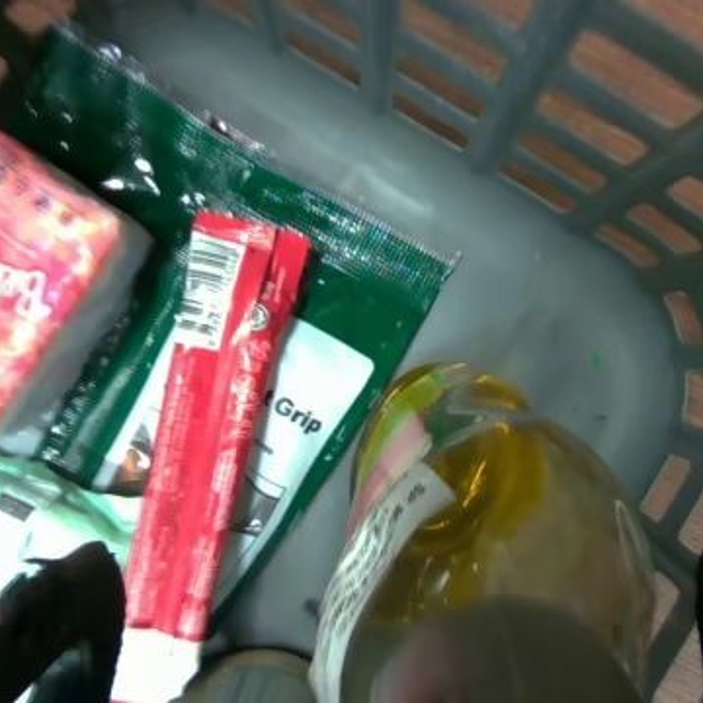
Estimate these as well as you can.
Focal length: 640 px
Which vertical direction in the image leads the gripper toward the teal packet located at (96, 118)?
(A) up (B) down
A
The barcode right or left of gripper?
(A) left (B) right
A
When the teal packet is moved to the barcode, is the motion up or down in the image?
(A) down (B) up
A
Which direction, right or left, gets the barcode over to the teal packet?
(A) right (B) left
B
